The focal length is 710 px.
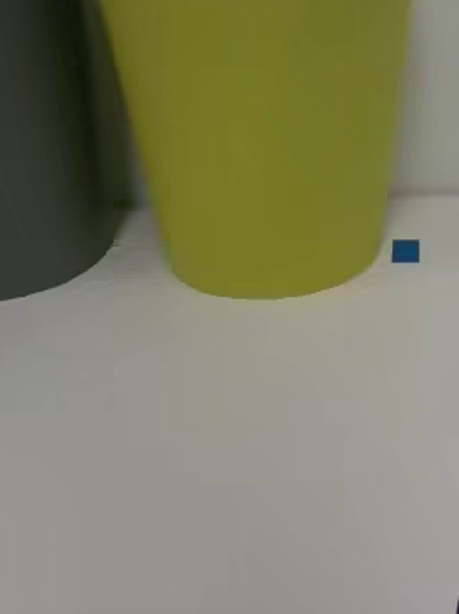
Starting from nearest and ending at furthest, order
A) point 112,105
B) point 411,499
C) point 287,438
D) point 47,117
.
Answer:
point 411,499, point 287,438, point 47,117, point 112,105

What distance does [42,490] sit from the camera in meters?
0.332

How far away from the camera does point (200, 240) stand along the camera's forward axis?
471mm

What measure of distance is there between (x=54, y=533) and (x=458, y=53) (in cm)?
45.5

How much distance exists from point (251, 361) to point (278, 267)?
77 millimetres

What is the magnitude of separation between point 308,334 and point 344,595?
0.196 metres

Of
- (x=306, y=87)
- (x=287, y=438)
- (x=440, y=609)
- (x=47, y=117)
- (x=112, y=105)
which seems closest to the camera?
(x=440, y=609)

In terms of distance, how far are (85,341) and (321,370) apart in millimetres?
154

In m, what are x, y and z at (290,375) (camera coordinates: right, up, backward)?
(0.034, -0.039, -0.401)

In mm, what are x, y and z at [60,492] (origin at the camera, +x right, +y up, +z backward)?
(-82, -89, -330)

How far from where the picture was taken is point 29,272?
20.14 inches

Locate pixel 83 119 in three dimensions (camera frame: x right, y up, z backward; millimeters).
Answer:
(-101, 127, -506)

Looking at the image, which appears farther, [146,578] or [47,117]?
[47,117]

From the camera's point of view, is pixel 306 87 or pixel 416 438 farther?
pixel 306 87

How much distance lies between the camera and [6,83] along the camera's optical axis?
0.447m

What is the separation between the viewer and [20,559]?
29.4 centimetres

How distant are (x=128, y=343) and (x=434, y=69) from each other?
31.7 cm

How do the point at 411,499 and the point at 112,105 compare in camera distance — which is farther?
the point at 112,105

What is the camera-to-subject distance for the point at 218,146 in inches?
16.75

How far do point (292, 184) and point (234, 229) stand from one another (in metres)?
0.045

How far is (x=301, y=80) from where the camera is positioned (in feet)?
1.323

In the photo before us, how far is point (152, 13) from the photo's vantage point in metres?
0.395

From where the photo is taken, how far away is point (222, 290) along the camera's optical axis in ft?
1.589
